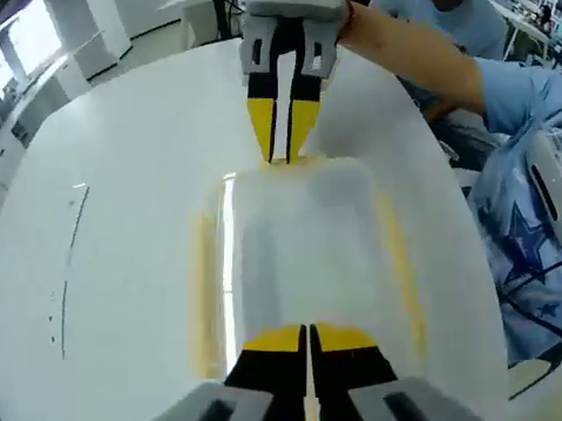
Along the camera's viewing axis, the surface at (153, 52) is 104.9 inches out.
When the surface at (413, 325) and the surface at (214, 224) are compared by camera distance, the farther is the surface at (214, 224).
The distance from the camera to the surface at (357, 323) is 7.7 inches.
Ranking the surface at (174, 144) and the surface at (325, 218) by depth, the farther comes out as the surface at (174, 144).
